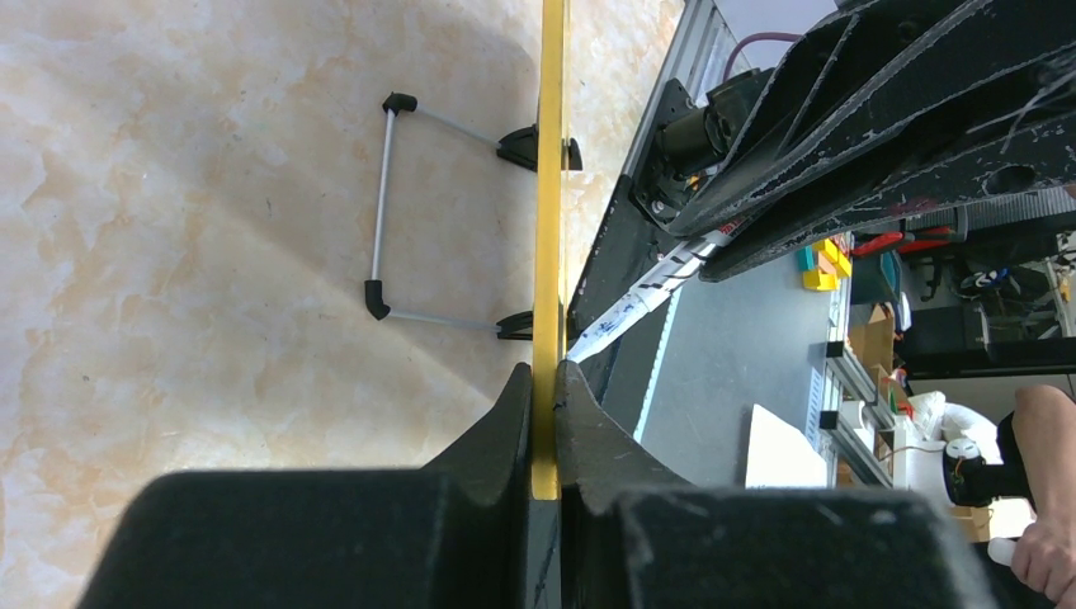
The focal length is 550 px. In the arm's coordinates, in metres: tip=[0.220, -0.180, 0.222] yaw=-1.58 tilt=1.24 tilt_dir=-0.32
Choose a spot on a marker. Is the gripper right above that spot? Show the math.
Marker: at (678, 267)
Spot straight below the gripper: (294, 409)
Error right in the image: about 0.037 m
Error up in the image: about 0.034 m
Image right, in the arm's axes = (cos(yaw), sin(yaw)) = (cos(-1.58), sin(-1.58)) = (-0.009, -1.000)
Image up, in the arm's axes = (-sin(yaw), cos(yaw)) = (1.000, -0.009)
Move = error right * image right + error up * image up = 0.037 * (-0.009, -1.000) + 0.034 * (1.000, -0.009) = (0.034, -0.037) m
Goal = tip + move = (0.220, -0.180) + (0.034, -0.037) = (0.254, -0.217) m
Distance to move = sqrt(0.034^2 + (-0.037)^2) = 0.050 m
Lined up (within 0.02 m)? 0.050 >= 0.02, so no
